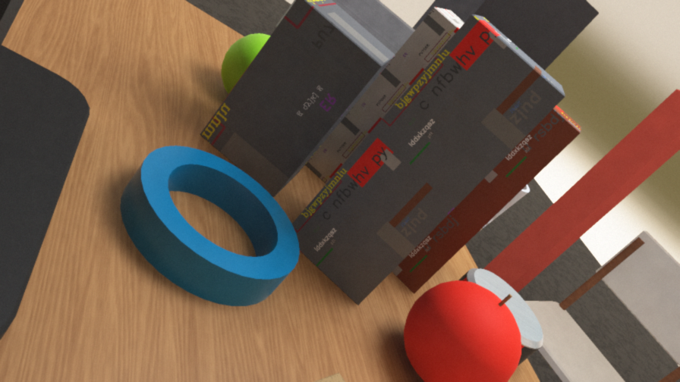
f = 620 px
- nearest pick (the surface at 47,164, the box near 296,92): the surface at 47,164
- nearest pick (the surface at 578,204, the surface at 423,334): the surface at 423,334
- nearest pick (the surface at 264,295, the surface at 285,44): the surface at 264,295
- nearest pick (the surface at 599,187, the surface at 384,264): the surface at 384,264
